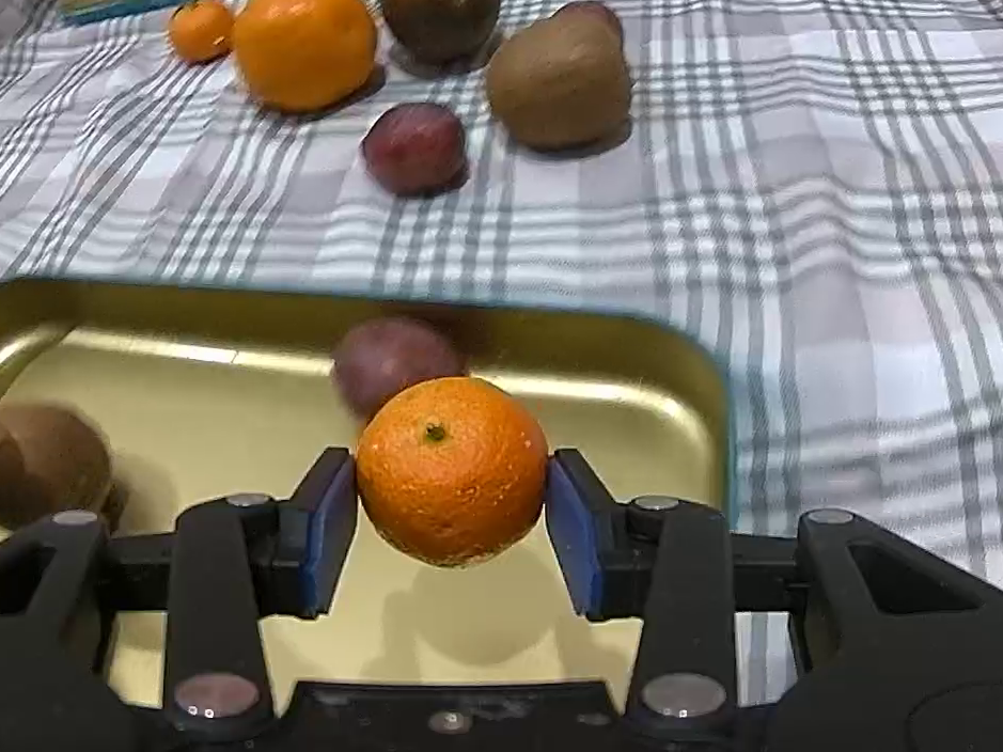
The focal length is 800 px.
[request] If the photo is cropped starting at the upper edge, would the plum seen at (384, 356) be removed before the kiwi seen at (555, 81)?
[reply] no
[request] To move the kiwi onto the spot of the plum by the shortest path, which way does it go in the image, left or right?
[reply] left
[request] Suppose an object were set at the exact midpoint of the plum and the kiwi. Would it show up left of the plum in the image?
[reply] no
